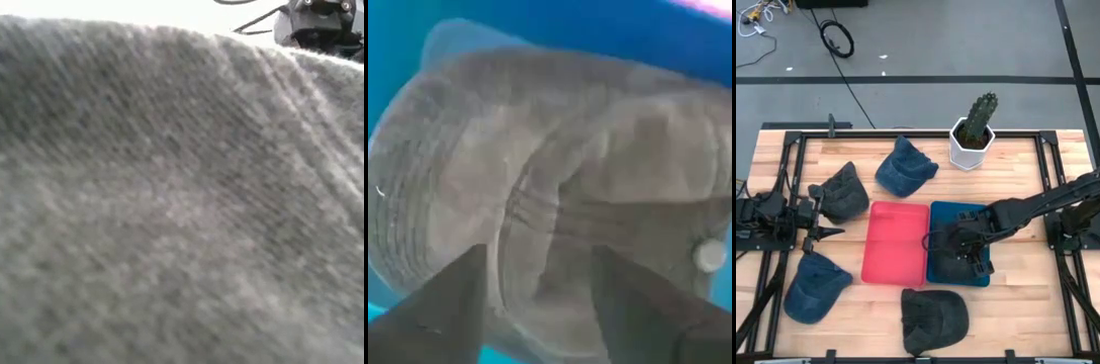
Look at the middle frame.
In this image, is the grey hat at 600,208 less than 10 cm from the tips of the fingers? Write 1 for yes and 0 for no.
1

